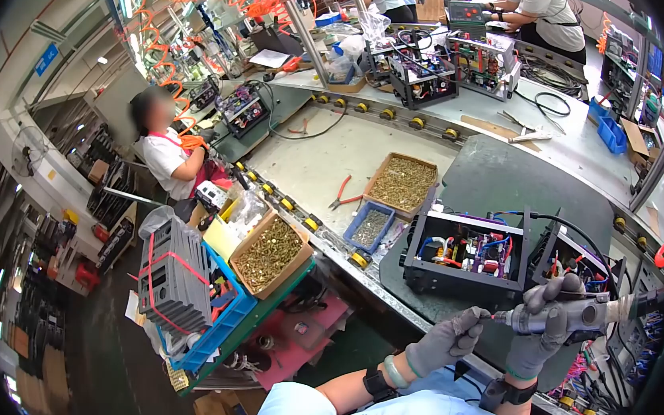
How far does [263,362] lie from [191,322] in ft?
1.549

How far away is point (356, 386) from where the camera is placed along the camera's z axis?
0.327m

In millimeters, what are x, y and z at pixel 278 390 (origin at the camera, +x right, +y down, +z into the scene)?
(-79, 280, 288)

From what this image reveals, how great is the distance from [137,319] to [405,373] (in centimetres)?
97.7

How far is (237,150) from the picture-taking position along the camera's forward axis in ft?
3.821

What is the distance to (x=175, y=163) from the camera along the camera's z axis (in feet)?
3.321

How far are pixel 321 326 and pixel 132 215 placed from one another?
12.324 ft

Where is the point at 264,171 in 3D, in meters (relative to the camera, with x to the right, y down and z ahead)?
(-0.317, -0.168, 1.106)

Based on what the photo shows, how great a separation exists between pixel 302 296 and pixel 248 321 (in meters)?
0.307

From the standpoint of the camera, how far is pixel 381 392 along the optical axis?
0.311 meters

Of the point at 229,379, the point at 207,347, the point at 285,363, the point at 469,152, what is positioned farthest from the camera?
the point at 285,363

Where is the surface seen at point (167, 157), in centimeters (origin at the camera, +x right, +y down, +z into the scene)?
(-80.4, -24.2, 98.2)

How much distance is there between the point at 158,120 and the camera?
102.5cm

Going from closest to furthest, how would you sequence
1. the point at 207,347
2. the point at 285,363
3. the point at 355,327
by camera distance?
the point at 207,347 → the point at 285,363 → the point at 355,327

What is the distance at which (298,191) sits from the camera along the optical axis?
0.951 metres

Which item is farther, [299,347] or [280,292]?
[299,347]

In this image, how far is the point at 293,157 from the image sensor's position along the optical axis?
1081 millimetres

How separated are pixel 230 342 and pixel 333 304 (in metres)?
0.491

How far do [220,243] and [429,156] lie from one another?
792 mm

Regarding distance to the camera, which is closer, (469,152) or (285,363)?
(469,152)

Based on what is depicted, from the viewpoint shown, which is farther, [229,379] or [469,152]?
[229,379]

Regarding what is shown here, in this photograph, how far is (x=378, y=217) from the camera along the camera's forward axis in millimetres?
745

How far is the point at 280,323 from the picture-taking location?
87.0cm
